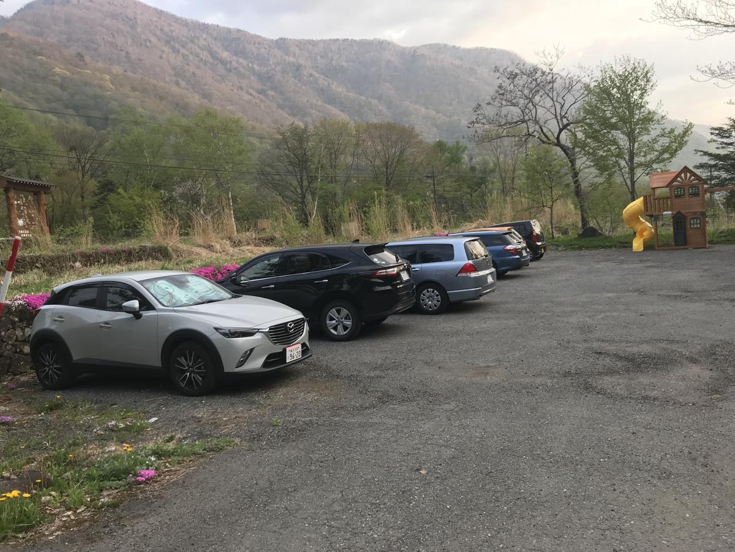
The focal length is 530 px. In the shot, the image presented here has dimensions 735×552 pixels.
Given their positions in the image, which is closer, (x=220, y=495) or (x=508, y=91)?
(x=220, y=495)

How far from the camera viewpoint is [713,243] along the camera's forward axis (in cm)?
2480

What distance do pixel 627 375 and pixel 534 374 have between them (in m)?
1.03

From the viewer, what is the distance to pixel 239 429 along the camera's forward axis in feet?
16.9

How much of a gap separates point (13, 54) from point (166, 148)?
118 feet

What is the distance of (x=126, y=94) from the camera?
245 feet

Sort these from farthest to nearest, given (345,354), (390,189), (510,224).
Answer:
(390,189) > (510,224) > (345,354)

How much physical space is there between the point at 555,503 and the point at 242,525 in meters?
1.99

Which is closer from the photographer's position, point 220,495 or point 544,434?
point 220,495

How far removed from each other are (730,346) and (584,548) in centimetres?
558

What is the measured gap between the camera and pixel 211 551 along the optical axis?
3.08 metres

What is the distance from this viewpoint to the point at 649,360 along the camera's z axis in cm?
669

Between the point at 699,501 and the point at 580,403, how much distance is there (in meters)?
1.96

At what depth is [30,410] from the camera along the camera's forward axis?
6.41 meters

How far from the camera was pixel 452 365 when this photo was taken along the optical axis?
7.09 metres

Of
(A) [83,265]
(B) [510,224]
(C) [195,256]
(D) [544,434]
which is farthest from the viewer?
(B) [510,224]

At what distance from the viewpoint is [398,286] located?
907cm

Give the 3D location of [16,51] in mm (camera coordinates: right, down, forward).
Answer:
(-50923, -32543, 77188)

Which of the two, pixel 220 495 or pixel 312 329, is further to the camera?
pixel 312 329

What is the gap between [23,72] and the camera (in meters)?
67.2

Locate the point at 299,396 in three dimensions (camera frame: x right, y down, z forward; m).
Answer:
(-0.78, 1.39, 6.14)

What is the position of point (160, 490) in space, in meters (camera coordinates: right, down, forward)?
(-1.55, 1.60, 3.98)

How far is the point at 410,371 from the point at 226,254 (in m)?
11.9
